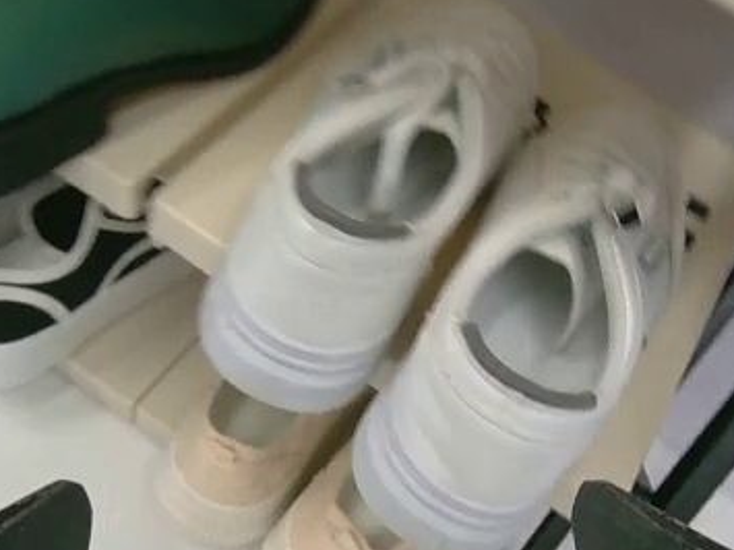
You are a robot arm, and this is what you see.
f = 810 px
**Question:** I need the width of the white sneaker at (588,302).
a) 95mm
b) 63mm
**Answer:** b)

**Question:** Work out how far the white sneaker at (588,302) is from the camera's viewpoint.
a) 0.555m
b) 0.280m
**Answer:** b)

